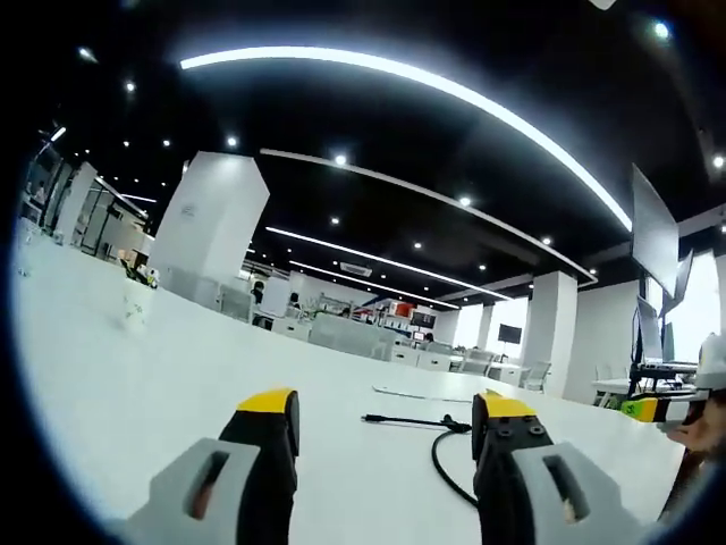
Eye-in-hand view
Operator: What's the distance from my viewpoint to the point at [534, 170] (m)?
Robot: About 2.186 metres.
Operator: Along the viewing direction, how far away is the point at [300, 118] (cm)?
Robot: I'd say 225.8 centimetres.
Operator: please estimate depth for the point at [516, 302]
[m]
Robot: I'd estimate 5.715 metres.
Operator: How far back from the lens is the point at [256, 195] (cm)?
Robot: I'd estimate 296.6 centimetres.
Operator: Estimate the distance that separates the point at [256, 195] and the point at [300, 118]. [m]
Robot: I'd say 1.299 metres.
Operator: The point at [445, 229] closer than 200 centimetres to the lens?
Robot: Nope.
